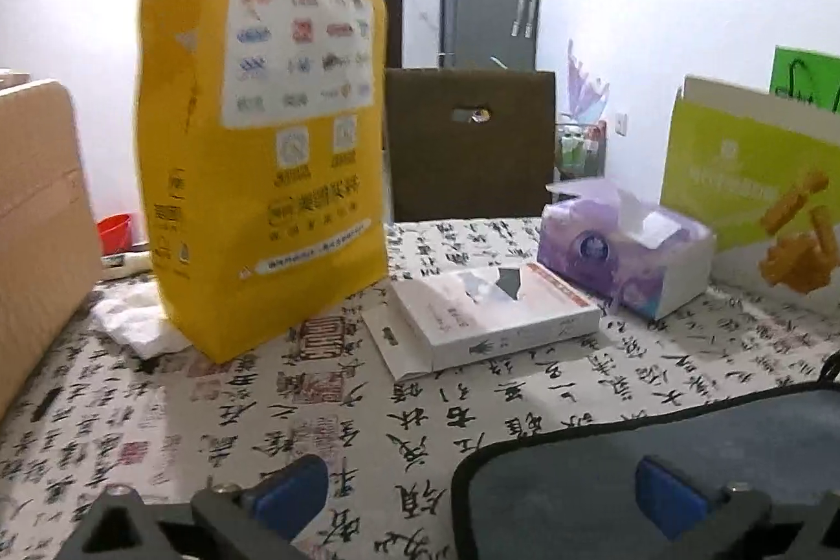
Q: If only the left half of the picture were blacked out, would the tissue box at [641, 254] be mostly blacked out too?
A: no
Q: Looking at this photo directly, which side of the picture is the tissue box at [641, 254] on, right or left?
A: right
